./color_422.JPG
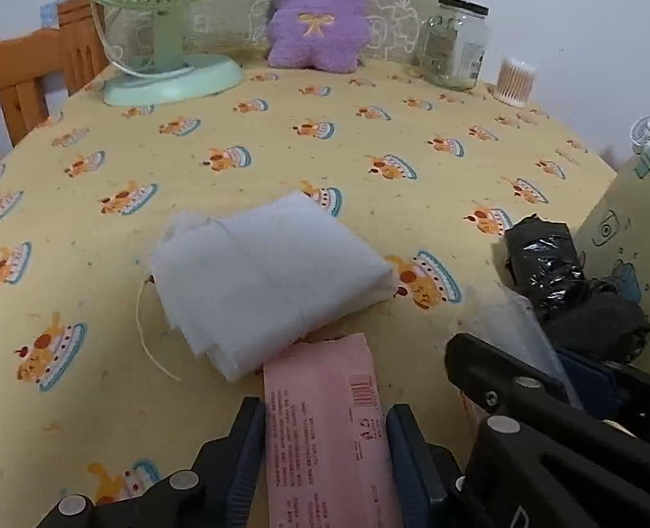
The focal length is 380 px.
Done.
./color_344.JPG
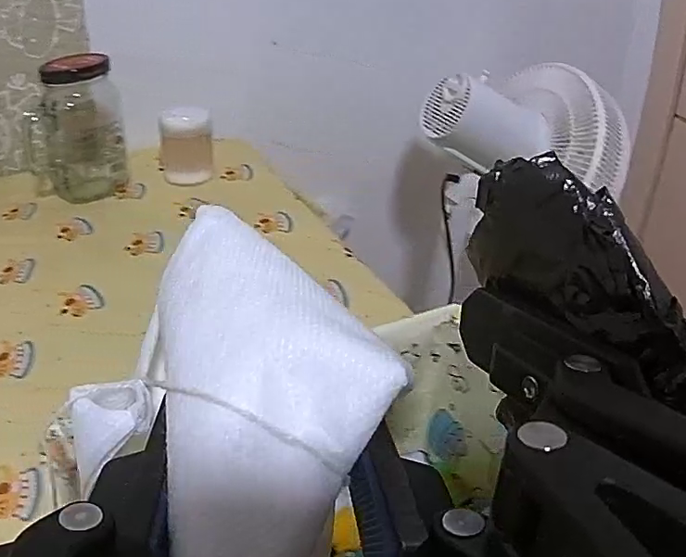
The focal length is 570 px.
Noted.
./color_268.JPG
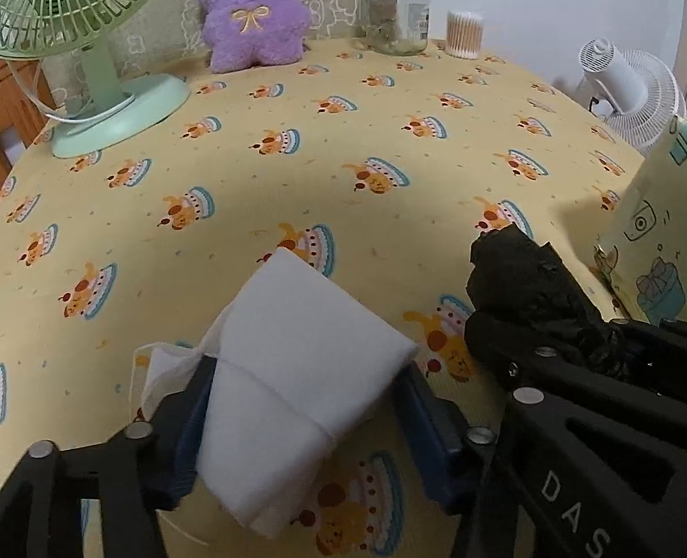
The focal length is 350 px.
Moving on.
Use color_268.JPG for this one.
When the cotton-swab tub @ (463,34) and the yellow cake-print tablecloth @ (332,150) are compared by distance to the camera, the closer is the yellow cake-print tablecloth.
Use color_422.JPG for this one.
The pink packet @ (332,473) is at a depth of 10 cm.
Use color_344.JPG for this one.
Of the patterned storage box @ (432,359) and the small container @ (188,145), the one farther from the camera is the small container.
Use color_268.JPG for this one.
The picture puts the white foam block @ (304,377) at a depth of 10 cm.
